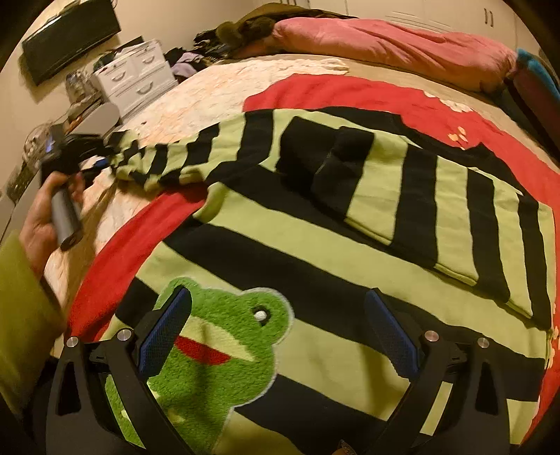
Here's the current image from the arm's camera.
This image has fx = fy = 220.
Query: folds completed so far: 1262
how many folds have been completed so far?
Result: 1262 folds have been completed so far.
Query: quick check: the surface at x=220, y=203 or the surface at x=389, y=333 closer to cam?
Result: The surface at x=389, y=333
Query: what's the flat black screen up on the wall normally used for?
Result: watching shows or videos
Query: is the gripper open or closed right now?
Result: it's open
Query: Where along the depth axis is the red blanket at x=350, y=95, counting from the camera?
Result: 29.7 cm
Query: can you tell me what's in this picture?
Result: a striped green and black garment with a frog face on it is spread out on a bed with red and pink bedding, with black gripper fingers in front and someone's hand holding a device on the left.
